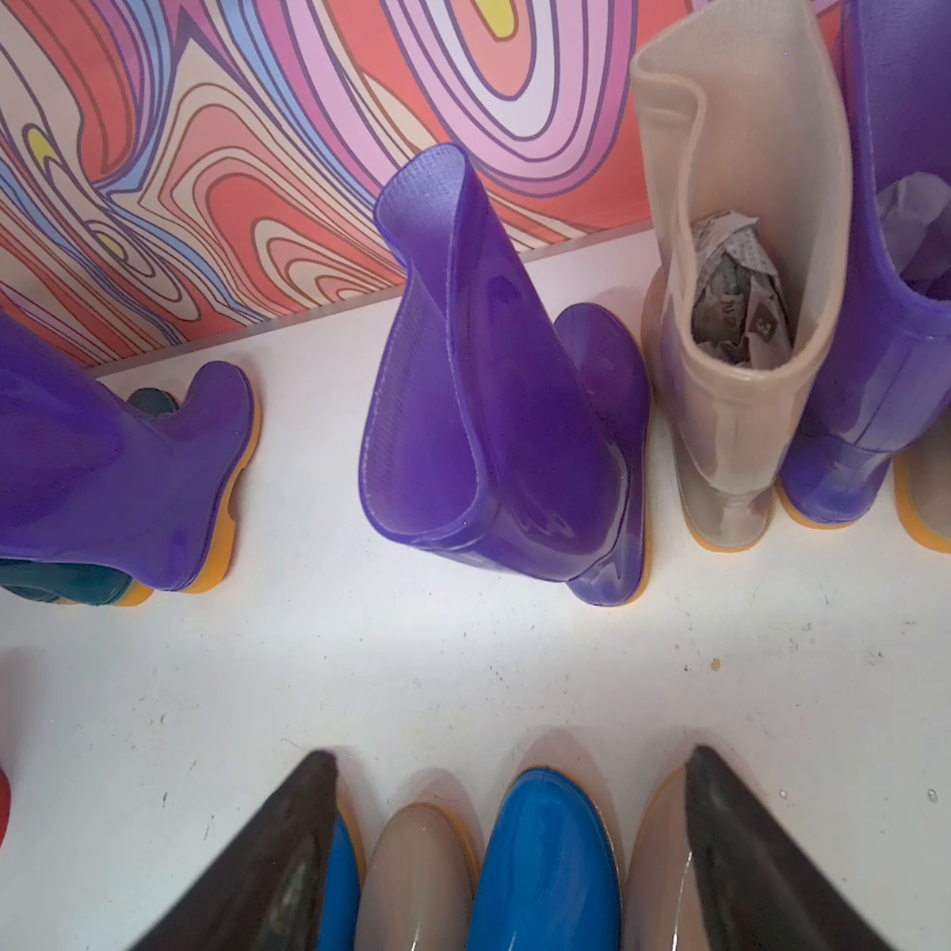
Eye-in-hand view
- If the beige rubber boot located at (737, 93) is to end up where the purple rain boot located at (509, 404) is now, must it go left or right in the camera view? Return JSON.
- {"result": "left"}
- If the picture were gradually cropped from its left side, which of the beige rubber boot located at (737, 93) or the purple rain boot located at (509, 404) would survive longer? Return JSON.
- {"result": "the beige rubber boot"}
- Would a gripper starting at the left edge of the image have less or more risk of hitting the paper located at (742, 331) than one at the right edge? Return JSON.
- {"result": "less"}
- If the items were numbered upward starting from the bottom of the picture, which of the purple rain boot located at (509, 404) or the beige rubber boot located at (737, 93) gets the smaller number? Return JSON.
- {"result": "the purple rain boot"}
